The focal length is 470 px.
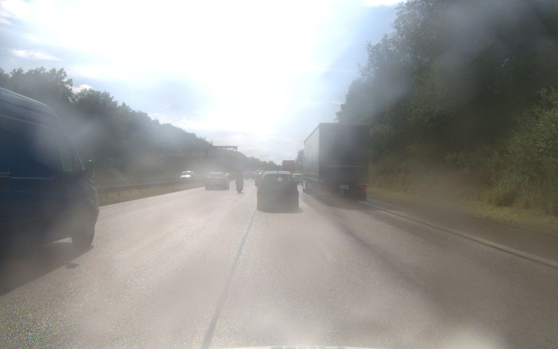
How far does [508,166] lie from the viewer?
2428 centimetres

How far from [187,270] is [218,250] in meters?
1.95

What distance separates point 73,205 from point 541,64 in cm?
2866

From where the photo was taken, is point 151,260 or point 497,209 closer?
point 151,260

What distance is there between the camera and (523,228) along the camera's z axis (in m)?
13.8

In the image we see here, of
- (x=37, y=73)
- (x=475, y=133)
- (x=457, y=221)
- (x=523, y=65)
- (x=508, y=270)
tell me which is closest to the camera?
(x=508, y=270)

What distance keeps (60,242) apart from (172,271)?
2.35 meters

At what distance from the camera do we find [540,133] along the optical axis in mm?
19620

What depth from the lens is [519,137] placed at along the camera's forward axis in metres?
20.8

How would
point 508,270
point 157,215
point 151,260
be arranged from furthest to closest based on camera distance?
point 157,215, point 151,260, point 508,270

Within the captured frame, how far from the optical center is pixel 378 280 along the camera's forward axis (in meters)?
6.86

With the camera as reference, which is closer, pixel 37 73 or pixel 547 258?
pixel 547 258

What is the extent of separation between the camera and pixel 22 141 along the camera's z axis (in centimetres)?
700

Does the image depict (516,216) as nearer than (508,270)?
No

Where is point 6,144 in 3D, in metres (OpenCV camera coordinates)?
(-3.77, -0.40, 6.55)

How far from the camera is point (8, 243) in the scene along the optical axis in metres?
6.43

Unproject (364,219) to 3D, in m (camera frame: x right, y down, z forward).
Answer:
(2.92, 1.45, 16.07)

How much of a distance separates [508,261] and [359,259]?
2704mm

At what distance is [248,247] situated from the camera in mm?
9707

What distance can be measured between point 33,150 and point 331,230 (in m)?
7.90

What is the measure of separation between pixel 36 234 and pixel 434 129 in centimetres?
3723

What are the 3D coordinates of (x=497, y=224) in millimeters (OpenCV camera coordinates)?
(6979, 1511, 14952)

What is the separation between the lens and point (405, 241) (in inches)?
430
